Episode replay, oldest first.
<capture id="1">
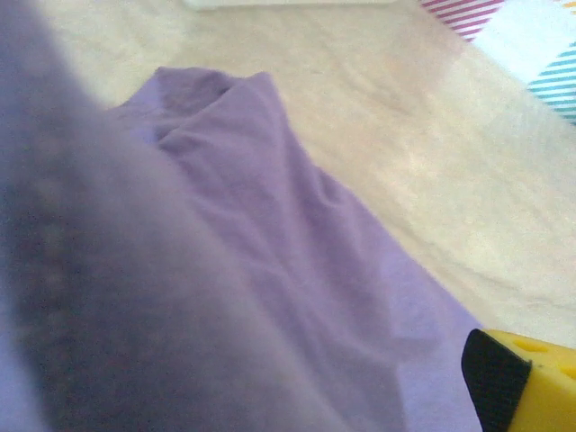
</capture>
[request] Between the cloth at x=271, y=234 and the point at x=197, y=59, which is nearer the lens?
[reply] the cloth at x=271, y=234
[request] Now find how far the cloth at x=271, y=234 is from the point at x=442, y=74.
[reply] 0.301 m
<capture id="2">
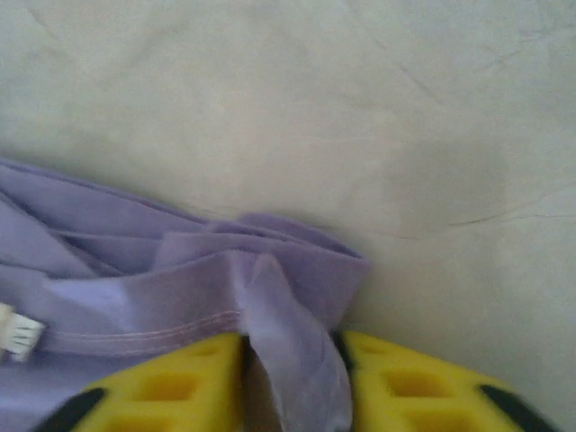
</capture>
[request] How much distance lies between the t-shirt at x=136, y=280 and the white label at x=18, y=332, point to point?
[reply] 0.043 m
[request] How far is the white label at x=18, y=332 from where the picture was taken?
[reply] 0.110 m
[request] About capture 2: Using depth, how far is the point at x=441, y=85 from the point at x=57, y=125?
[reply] 0.135 m
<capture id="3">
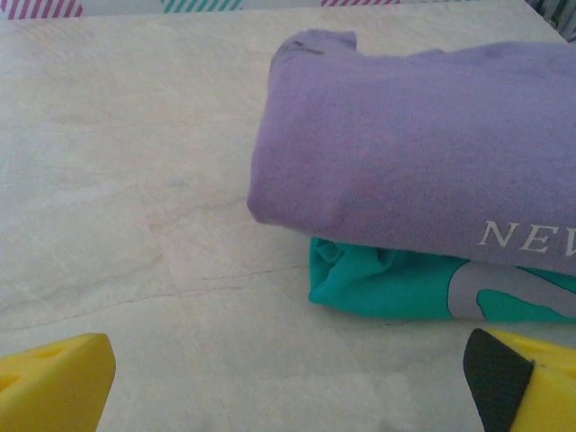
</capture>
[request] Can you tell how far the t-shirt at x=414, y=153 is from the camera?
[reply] 0.112 m
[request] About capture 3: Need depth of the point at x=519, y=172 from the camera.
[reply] 0.107 m
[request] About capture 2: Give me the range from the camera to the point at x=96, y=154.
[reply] 0.129 m
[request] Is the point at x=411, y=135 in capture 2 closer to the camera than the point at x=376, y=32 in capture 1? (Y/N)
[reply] Y
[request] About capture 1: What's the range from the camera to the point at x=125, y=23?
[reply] 0.227 m
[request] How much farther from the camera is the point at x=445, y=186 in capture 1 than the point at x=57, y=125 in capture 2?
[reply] 0.116 m
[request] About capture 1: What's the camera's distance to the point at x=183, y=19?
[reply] 0.252 m
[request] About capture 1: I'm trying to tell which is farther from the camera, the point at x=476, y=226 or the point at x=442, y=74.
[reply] the point at x=442, y=74
